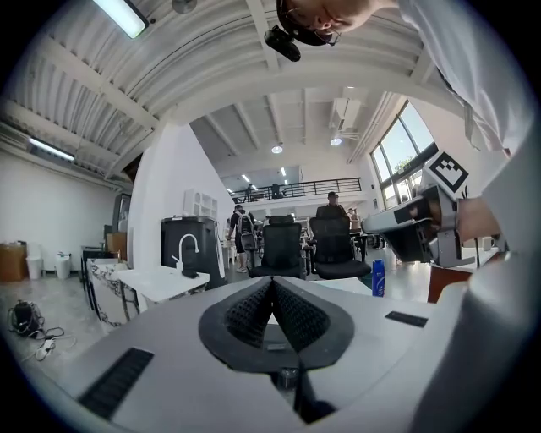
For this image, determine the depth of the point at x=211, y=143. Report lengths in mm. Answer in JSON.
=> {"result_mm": 5854}
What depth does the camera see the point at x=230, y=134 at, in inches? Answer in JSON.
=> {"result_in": 240.3}
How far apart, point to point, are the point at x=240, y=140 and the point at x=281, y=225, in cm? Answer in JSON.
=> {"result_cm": 689.3}
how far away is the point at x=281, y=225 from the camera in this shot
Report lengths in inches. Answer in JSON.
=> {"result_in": 68.6}
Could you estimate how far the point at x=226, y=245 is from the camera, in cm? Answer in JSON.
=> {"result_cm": 278.6}
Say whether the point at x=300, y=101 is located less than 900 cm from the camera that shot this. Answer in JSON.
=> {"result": true}
